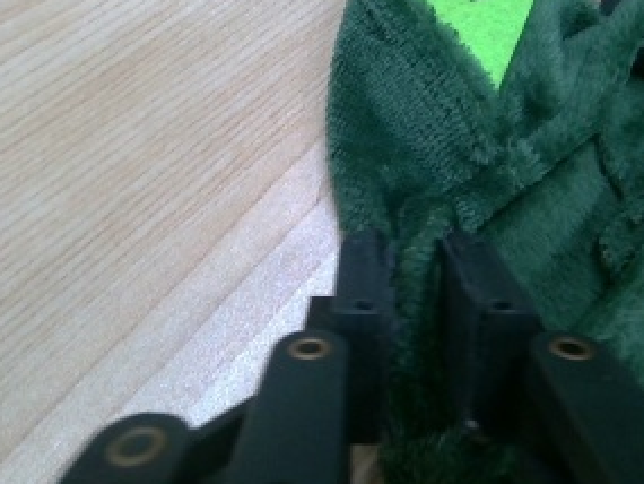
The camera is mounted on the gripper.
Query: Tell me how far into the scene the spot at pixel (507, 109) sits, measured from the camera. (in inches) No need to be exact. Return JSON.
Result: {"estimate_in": 4}
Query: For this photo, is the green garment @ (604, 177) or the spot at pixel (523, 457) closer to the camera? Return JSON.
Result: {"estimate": "spot at pixel (523, 457)"}
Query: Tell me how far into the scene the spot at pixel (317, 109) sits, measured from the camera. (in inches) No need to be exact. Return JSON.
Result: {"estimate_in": 5}
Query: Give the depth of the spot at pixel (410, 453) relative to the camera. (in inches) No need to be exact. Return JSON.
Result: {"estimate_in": 3}
